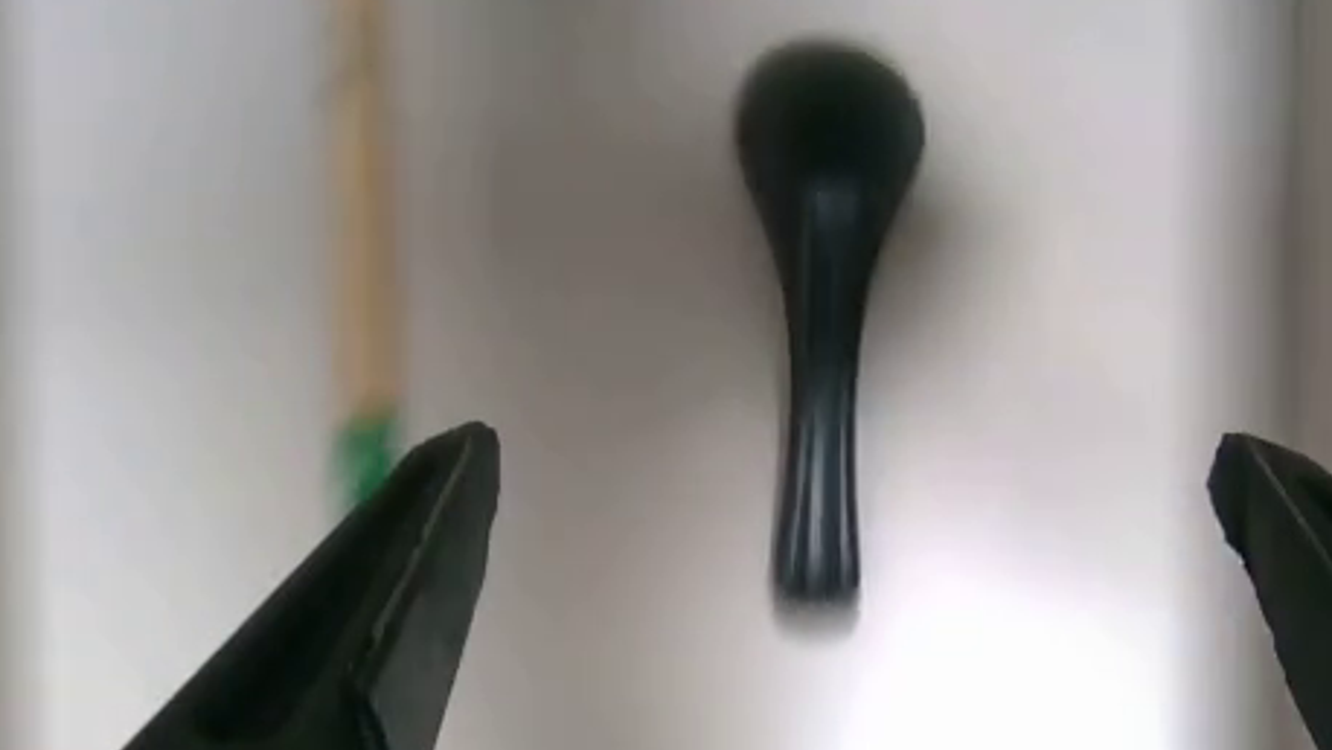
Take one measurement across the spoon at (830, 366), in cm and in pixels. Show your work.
Real size ≈ 14.0 cm
Edge pixels: (830, 45), (830, 617)
Size in pixels = 617 - 45 = 572 px
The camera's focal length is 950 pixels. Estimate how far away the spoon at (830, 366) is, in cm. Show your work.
Depth = focal length · real size / size in pixels = 950 · 14.0 / 572 = 23.3 cm
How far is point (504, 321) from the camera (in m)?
0.237
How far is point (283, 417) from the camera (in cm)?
23.5
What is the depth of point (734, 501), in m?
0.243
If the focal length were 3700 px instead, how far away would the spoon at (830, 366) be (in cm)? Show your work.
Depth = focal length · real size / size in pixels = 3700 · 14.0 / 572 = 90.6 cm
